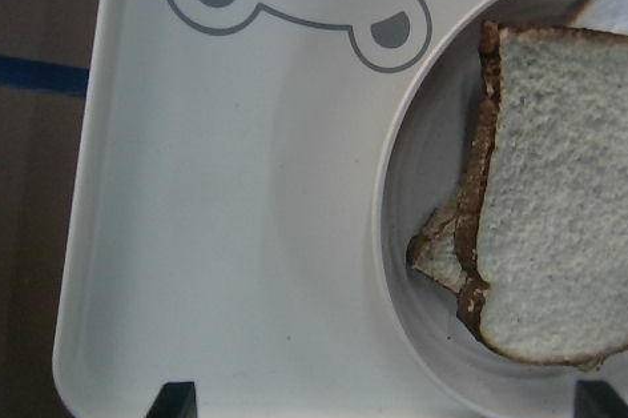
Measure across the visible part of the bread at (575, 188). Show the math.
Actual size ≈ 13.0 cm
Opposite edges: (518, 359), (626, 37)
Apparent size = √((626 − 518)² + (359 − 37)²) = 340 px
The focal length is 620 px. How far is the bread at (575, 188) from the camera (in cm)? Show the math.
Depth = focal length × actual size / apparent size = 620 × 13.0 / 340 = 23.7 cm
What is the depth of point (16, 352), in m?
0.216
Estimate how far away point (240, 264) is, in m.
0.236
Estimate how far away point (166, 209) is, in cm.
22.3
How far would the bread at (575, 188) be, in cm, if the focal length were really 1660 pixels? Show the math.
Depth = focal length × actual size / apparent size = 1660 × 13.0 / 340 = 63.5 cm
